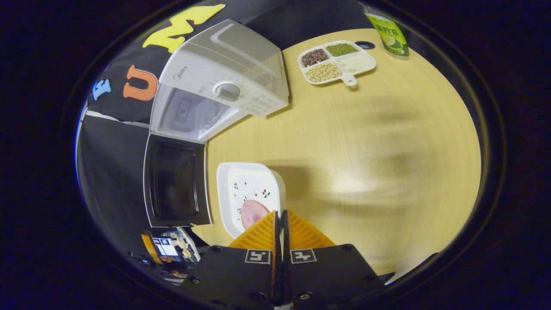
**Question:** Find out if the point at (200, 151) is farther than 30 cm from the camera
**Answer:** Yes

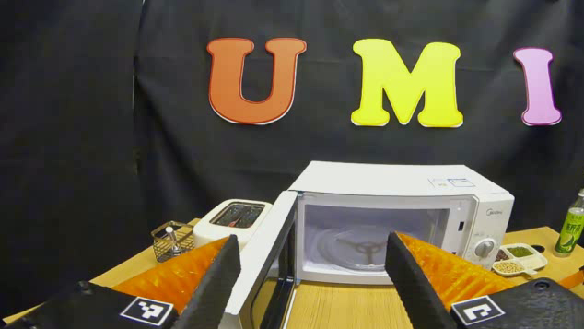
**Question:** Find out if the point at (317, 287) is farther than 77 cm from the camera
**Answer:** No

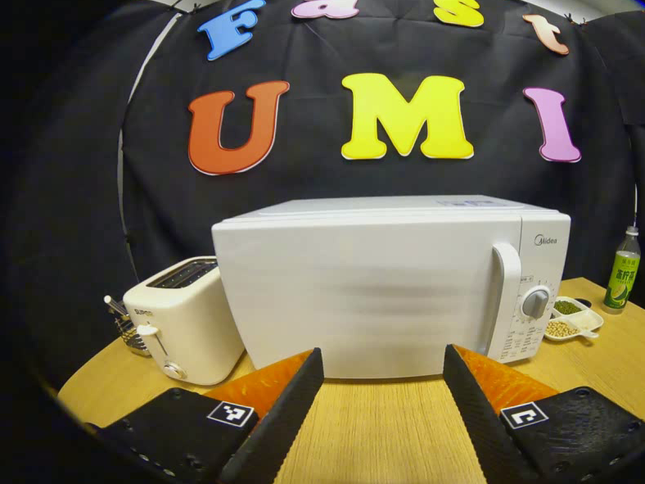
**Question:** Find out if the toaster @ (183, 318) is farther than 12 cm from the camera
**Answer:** Yes

